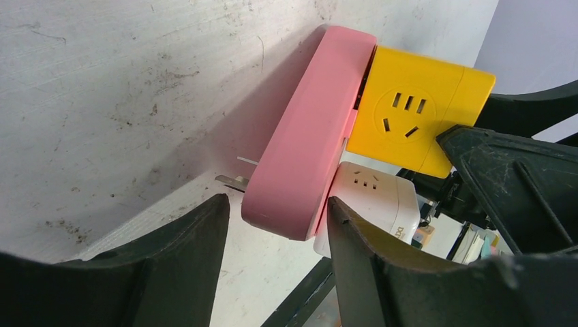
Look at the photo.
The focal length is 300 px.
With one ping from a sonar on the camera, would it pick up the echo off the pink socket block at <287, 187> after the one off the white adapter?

no

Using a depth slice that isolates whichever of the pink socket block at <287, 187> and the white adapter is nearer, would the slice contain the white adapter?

no

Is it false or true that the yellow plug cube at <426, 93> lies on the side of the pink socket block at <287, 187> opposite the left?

true

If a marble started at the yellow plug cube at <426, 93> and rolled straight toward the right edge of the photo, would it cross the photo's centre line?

no

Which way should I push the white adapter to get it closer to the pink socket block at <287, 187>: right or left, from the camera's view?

left

